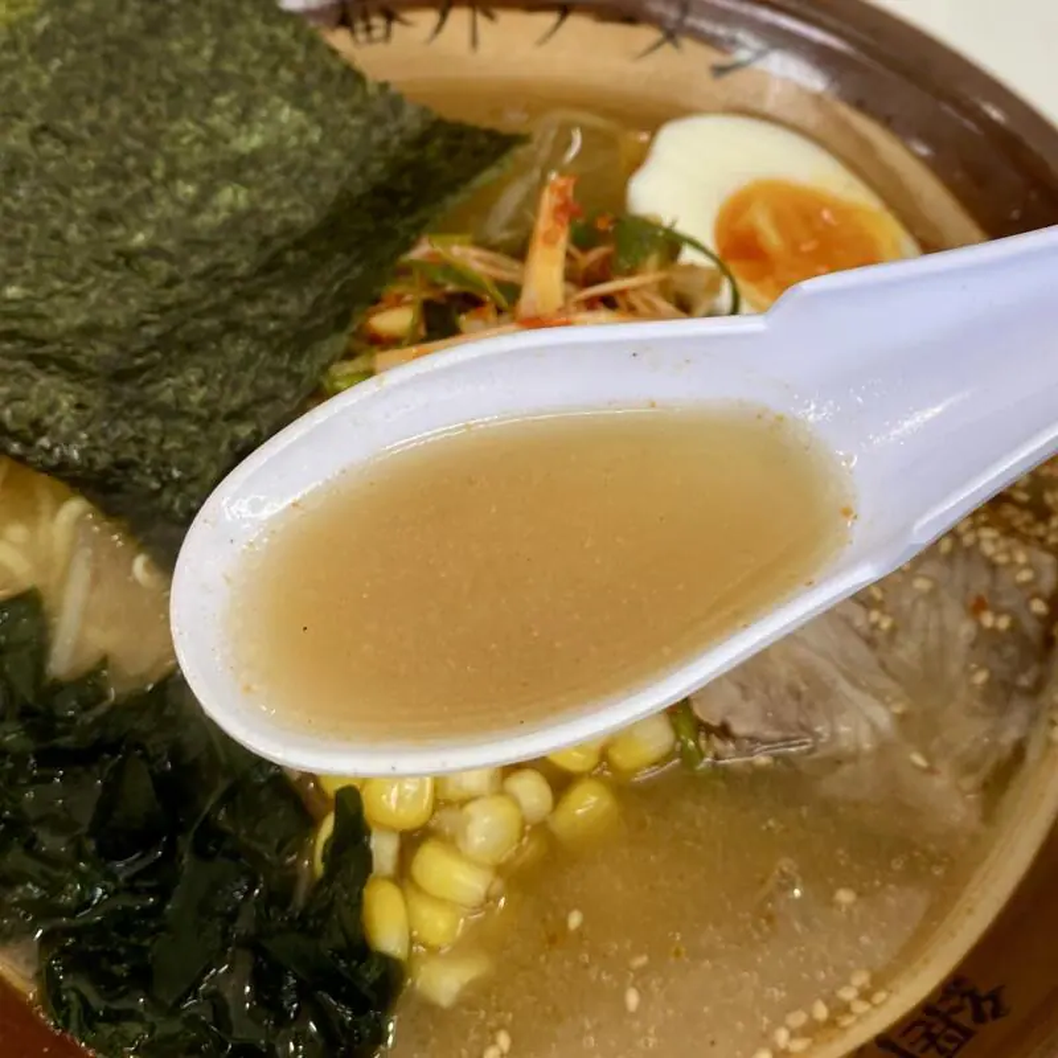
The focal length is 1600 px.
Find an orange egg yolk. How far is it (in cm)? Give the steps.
Location: (796, 237)
Edge pixels: (716, 240), (898, 232)
Apparent size = √((898 - 716)² + (240 - 232)²) = 182 px
Physical size ≈ 3.1 cm
Distance from the camera = focal length × physical size / apparent size = 1600 × 3.1 / 182 = 27.3 cm
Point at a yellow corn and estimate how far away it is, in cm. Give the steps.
Location: (450, 874)
Edge pixels: (415, 854), (487, 895)
Apparent size = √((487 - 415)² + (895 - 854)²) = 83 px
Physical size ≈ 1.2 cm
Distance from the camera = focal length × physical size / apparent size = 1600 × 1.2 / 83 = 23.1 cm
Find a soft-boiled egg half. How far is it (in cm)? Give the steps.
Location: (763, 204)
Edge pixels: (644, 162), (917, 254)
Apparent size = √((917 - 644)² + (254 - 162)²) = 288 px
Physical size ≈ 4.9 cm
Distance from the camera = focal length × physical size / apparent size = 1600 × 4.9 / 288 = 27.2 cm
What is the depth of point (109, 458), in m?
0.235
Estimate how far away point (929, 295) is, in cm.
22.1
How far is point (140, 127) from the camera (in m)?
0.243
